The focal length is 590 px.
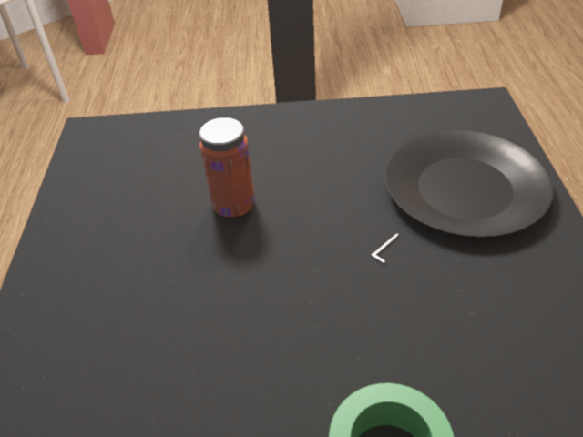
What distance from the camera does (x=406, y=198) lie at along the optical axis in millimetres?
823

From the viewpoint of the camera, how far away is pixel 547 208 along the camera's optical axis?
2.565 feet

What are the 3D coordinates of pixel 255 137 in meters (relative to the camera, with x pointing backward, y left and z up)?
(-0.968, 0.059, 0.133)

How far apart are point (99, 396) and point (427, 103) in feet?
2.298

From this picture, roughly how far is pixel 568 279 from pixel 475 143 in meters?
0.272

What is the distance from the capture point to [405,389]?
0.574 m

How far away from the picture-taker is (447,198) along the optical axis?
833 mm

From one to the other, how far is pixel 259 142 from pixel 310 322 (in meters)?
0.368

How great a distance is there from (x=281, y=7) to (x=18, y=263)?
137.6cm

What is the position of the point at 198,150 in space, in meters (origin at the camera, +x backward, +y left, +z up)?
(-0.952, 0.150, 0.109)

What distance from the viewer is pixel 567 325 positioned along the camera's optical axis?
672mm

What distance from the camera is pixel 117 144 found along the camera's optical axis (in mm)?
976

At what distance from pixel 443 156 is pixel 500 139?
0.092 meters

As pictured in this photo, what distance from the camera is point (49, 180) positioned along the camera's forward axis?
91.6cm

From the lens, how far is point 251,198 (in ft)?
2.721

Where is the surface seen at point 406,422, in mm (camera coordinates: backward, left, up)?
(-583, -115, -204)

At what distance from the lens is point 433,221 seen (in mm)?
781

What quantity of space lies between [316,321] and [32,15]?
74.21 inches
